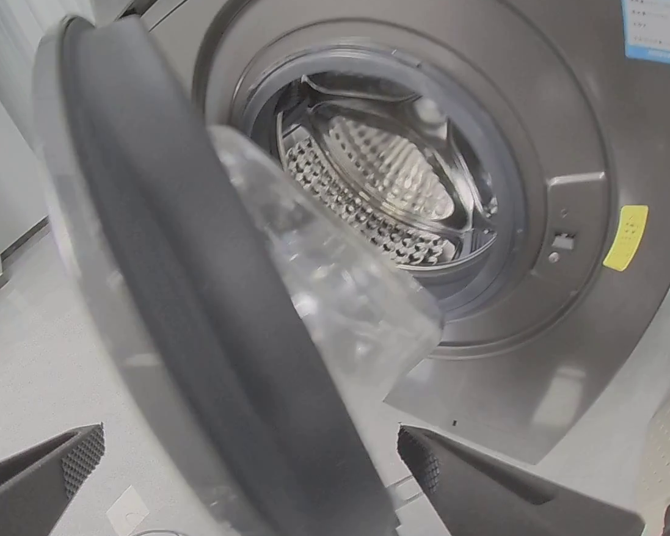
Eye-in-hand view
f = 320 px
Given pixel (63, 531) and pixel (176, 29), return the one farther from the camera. Pixel (63, 531)
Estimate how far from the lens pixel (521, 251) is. 26.7 centimetres
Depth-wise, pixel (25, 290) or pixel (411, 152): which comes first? Pixel (411, 152)
